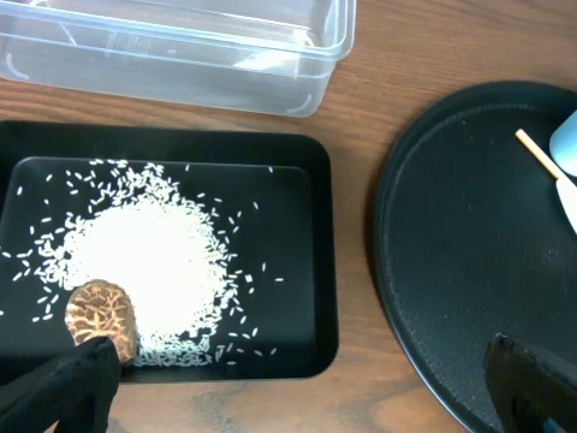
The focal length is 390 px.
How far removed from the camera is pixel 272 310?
0.308 meters

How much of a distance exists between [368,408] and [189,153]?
0.823 feet

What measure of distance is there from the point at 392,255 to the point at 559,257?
16.1 centimetres

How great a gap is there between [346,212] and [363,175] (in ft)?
0.136

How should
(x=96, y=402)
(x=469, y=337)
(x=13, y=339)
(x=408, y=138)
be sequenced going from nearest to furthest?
1. (x=96, y=402)
2. (x=13, y=339)
3. (x=469, y=337)
4. (x=408, y=138)

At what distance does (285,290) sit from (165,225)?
4.37 inches

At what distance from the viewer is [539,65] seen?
0.429 metres

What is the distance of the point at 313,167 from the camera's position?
1.120ft

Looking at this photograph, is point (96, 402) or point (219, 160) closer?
point (96, 402)

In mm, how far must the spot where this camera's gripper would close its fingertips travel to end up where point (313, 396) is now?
223

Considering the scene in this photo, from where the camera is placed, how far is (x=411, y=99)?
1.293ft

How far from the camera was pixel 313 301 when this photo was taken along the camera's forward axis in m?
0.314

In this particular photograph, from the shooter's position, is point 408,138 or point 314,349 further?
point 408,138

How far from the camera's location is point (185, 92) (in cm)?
34.2

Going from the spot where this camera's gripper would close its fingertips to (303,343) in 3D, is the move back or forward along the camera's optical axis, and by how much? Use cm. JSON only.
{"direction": "forward", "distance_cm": 20.8}

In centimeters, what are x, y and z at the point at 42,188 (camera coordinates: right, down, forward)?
(-19.9, -2.3, 32.2)

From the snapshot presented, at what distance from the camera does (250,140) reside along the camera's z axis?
329mm

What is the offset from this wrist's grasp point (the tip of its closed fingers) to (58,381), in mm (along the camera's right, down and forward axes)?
(-46, -3, -20)

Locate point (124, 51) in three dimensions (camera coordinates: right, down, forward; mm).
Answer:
(-122, -123, 295)

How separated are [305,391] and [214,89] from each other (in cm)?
25.6

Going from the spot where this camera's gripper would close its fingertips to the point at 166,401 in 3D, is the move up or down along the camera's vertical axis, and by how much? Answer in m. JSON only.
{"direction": "down", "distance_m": 0.099}

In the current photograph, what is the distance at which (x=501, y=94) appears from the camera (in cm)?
39.3

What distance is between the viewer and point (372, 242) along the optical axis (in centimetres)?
33.3

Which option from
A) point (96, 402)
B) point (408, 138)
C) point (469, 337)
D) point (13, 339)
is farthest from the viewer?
point (408, 138)

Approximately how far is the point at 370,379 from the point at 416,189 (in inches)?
6.70

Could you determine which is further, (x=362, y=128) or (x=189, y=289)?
(x=362, y=128)

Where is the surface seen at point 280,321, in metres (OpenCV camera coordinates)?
(-0.006, 0.082, 0.307)
